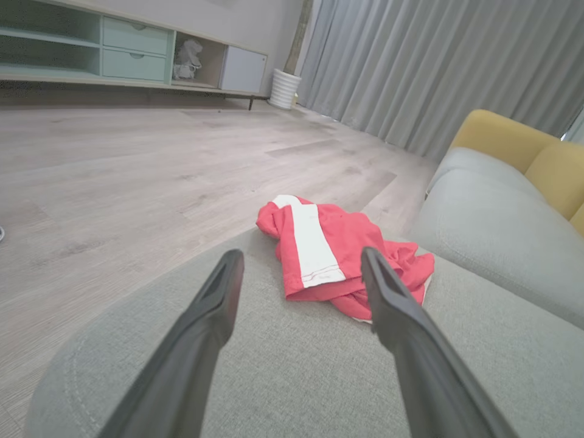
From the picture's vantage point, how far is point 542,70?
286.3 centimetres

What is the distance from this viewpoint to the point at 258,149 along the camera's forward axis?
1.901 metres

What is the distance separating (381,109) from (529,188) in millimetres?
2365

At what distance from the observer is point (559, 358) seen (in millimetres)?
316

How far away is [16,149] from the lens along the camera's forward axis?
1.090 meters

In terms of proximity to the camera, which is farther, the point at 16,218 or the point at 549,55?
the point at 549,55

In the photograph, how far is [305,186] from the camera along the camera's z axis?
1.598 metres

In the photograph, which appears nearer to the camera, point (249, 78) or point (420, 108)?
point (249, 78)

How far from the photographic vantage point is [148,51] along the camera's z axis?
1.771 metres

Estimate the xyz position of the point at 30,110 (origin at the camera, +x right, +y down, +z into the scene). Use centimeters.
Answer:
(-124.7, -52.0, 142.0)

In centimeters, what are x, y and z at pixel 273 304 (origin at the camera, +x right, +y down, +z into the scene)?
(-1.8, 8.3, 28.7)

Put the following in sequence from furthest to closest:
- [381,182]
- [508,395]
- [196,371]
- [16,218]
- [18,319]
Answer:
[381,182] → [16,218] → [18,319] → [508,395] → [196,371]

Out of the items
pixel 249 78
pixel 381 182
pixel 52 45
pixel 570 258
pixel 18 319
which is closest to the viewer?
pixel 18 319

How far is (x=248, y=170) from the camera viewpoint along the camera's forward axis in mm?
1552

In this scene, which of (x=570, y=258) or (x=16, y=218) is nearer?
(x=570, y=258)

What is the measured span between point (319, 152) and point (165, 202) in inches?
57.98

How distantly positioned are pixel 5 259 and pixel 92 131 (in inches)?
37.31

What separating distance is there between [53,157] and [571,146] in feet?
9.138

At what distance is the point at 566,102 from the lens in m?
2.832

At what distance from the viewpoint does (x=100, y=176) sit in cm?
110.4

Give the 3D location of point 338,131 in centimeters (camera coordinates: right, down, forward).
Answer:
(52.3, -98.3, 336.2)

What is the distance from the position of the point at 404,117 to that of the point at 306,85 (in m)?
1.371

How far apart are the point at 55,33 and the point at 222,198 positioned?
3.988 feet
